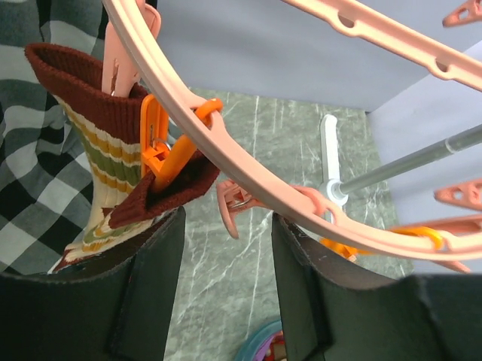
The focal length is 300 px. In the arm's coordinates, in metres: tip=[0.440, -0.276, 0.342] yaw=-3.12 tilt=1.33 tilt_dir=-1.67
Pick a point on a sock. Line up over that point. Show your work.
Sock: at (106, 120)
Where the gripper would land: (228, 217)
Offset right in the image ~ -0.065 m
Offset up in the image ~ 0.044 m
Image right, in the arm's axes = (cos(yaw), sin(yaw)) = (cos(-3.12), sin(-3.12)) = (-1.000, -0.022)
Image up, in the arm's axes = (-sin(yaw), cos(yaw)) = (0.022, -1.000)
Move = offset right * image right + offset up * image up = -0.065 * (-1.000, -0.022) + 0.044 * (0.022, -1.000) = (0.066, -0.043) m
Goal = tip + move = (0.440, -0.276) + (0.066, -0.043) = (0.506, -0.319) m
Length of the move = sqrt(0.066**2 + (-0.043)**2) = 0.079 m
Already lined up (within 0.02 m)? 0.079 >= 0.02, so no
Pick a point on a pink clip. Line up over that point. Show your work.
Pink clip: at (121, 74)
Where the gripper would land: (228, 217)
Offset right in the image ~ -0.063 m
Offset up in the image ~ 0.053 m
Image right, in the arm's axes = (cos(yaw), sin(yaw)) = (cos(-3.12), sin(-3.12)) = (-1.000, -0.022)
Image up, in the arm's axes = (-sin(yaw), cos(yaw)) = (0.022, -1.000)
Move = offset right * image right + offset up * image up = -0.063 * (-1.000, -0.022) + 0.053 * (0.022, -1.000) = (0.064, -0.052) m
Goal = tip + move = (0.440, -0.276) + (0.064, -0.052) = (0.504, -0.328) m
Length of the move = sqrt(0.064**2 + (-0.052)**2) = 0.082 m
Already lined up (within 0.02 m)? 0.082 >= 0.02, so no
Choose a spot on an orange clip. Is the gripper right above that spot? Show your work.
Orange clip: at (158, 161)
Where the gripper would land: (228, 217)
Offset right in the image ~ -0.039 m
Offset up in the image ~ 0.023 m
Image right, in the arm's axes = (cos(yaw), sin(yaw)) = (cos(-3.12), sin(-3.12)) = (-1.000, -0.022)
Image up, in the arm's axes = (-sin(yaw), cos(yaw)) = (0.022, -1.000)
Move = offset right * image right + offset up * image up = -0.039 * (-1.000, -0.022) + 0.023 * (0.022, -1.000) = (0.040, -0.022) m
Goal = tip + move = (0.440, -0.276) + (0.040, -0.022) = (0.480, -0.298) m
Length of the move = sqrt(0.040**2 + (-0.022)**2) = 0.046 m
Lined up (within 0.02 m)? 0.046 >= 0.02, so no
